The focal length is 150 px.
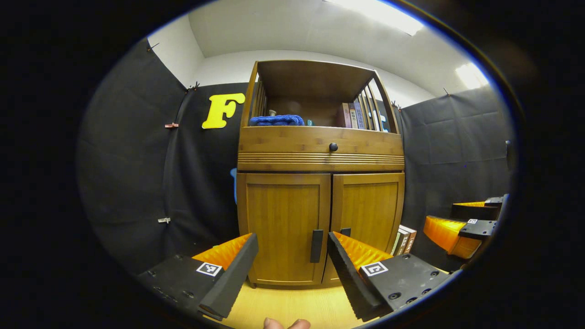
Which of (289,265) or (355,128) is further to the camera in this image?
(355,128)

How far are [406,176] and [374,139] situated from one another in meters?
0.979

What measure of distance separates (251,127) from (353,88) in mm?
671

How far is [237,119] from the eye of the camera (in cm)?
89.5

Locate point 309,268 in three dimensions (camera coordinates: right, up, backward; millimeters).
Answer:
(65, -418, -404)

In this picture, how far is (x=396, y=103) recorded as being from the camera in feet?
3.593

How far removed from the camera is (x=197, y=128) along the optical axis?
0.838 metres

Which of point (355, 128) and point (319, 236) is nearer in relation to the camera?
point (319, 236)

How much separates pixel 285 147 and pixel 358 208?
32.0 cm

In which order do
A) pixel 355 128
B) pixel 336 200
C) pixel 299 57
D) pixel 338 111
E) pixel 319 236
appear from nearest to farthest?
pixel 319 236 → pixel 336 200 → pixel 355 128 → pixel 338 111 → pixel 299 57

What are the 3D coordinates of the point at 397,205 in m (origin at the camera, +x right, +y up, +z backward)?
(0.385, -0.160, -0.411)

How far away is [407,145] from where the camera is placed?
1.054m

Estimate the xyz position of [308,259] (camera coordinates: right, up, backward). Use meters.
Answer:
(0.059, -0.365, -0.406)

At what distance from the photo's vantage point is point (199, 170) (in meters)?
0.825

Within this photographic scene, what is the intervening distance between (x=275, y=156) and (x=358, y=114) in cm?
55.3

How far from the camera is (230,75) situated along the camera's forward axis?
960mm

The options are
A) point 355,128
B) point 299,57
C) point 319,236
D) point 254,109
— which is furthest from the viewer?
point 299,57

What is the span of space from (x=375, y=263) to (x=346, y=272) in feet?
0.071

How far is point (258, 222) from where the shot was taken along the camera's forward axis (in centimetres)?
41.5

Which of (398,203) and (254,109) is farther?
(254,109)

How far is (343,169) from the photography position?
1.389 ft

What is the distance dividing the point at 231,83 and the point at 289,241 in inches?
49.28

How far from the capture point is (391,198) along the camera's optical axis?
417mm
